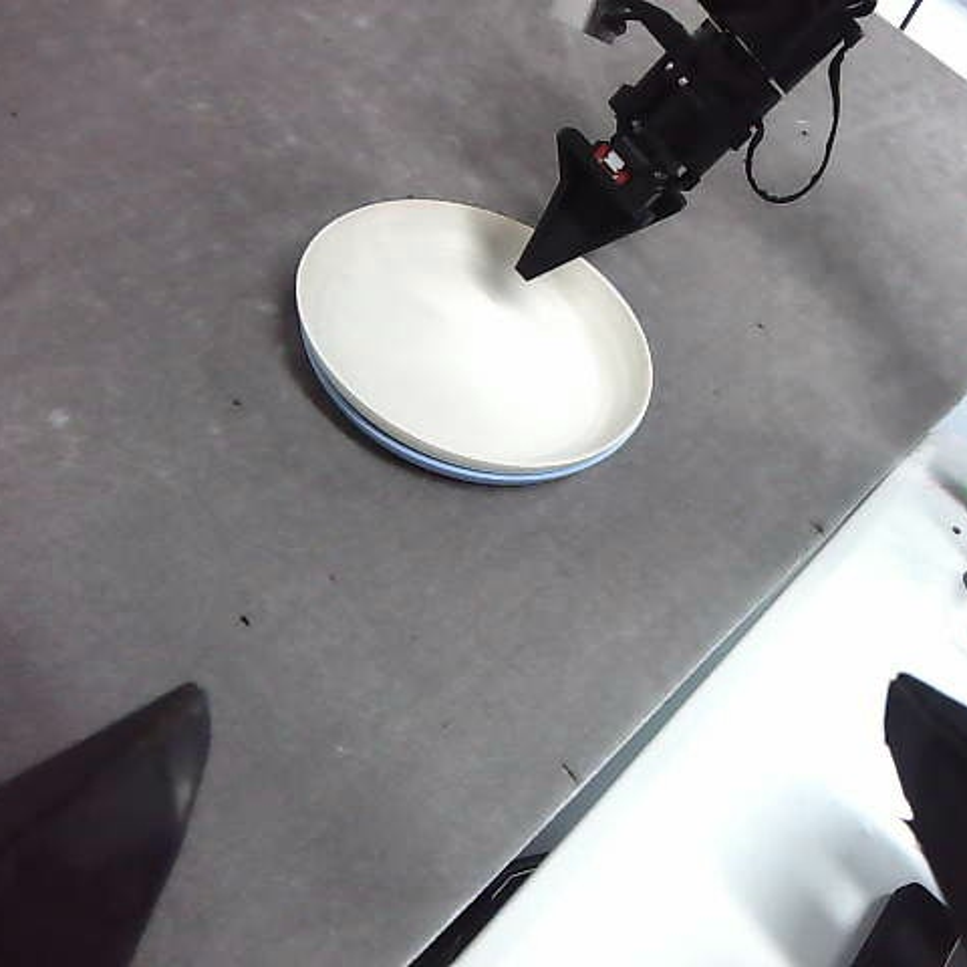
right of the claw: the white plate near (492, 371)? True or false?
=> False
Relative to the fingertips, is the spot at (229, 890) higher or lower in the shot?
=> Lower
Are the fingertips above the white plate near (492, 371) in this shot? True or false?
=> False
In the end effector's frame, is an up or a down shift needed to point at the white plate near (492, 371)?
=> Down
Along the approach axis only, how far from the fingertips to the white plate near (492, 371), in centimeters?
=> 40.6 cm
